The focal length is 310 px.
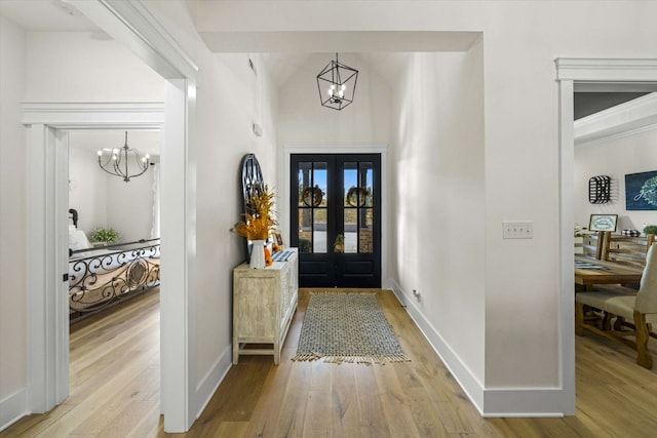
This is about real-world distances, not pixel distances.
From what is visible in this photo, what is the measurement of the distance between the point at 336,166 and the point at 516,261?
3541mm

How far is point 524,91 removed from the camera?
1928mm

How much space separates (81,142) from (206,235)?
5.55m

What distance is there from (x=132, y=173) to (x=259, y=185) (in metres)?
5.36

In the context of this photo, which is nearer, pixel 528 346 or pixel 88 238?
pixel 528 346

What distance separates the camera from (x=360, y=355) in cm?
273

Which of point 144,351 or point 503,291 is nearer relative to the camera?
point 503,291

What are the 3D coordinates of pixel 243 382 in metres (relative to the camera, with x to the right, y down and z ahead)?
(-0.65, 1.25, 2.33)

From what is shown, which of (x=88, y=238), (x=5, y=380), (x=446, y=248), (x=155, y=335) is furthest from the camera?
(x=88, y=238)

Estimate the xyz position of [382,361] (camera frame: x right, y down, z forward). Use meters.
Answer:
(0.46, 1.23, 2.63)

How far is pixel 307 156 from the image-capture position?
5.14 metres

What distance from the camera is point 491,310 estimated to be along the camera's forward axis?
6.38 feet

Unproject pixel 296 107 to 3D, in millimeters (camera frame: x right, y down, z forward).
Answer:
(-546, -1888, 5148)

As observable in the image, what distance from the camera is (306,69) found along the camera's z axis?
5.16 meters

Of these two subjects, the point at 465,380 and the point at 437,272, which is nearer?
the point at 465,380

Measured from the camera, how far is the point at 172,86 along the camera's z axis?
181 cm

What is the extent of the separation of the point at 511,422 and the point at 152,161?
7.71 m

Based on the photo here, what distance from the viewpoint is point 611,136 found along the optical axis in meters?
5.31

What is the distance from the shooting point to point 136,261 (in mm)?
4500

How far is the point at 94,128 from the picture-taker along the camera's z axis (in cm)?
207

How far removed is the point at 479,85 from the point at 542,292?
1391 millimetres

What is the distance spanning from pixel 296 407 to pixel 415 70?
3.68 metres

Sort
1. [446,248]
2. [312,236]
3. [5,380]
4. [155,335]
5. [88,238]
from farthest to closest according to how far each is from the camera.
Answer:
[88,238] → [312,236] → [155,335] → [446,248] → [5,380]
